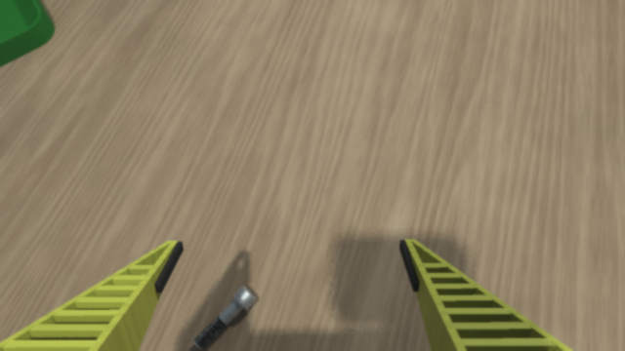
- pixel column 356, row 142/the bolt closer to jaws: The bolt
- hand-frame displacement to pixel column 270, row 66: Left: 3 centimetres, then up: 3 centimetres, then forward: 19 centimetres
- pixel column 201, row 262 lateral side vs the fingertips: Left
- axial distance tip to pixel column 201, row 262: 7 centimetres
